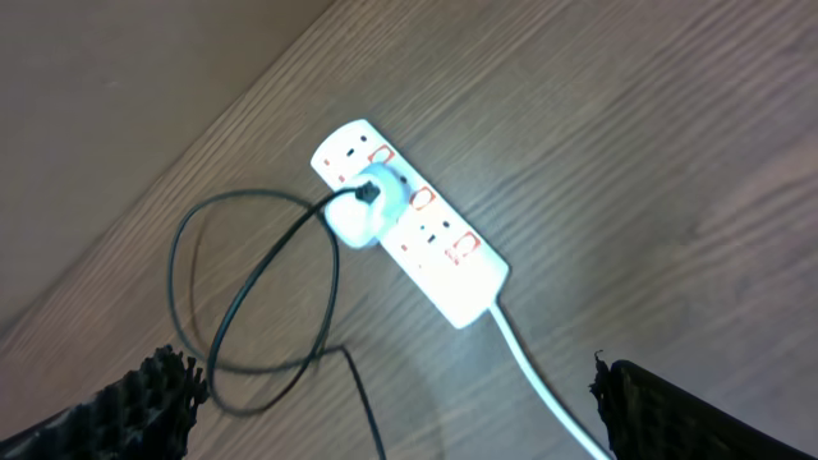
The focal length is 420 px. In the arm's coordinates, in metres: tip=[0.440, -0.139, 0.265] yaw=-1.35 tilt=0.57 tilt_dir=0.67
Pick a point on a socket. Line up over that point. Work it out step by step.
Socket: pixel (455, 267)
Spot straight below the gripper: (488, 294)
Offset right in the image: about -0.026 m
Offset up in the image: about 0.021 m
Image right, in the arm's axes = (cos(yaw), sin(yaw)) = (cos(-1.35), sin(-1.35)) = (0.219, -0.976)
Image up, in the arm's axes = (-sin(yaw), cos(yaw)) = (0.976, 0.219)
Move = offset right * image right + offset up * image up = -0.026 * (0.219, -0.976) + 0.021 * (0.976, 0.219) = (0.015, 0.030) m
Target = tip + move = (0.440, -0.139) + (0.015, 0.030) = (0.455, -0.109) m
Length of the move = sqrt(0.015^2 + 0.030^2) = 0.034 m
Lined up to begin with (within 0.02 m)? 0.034 >= 0.02, so no
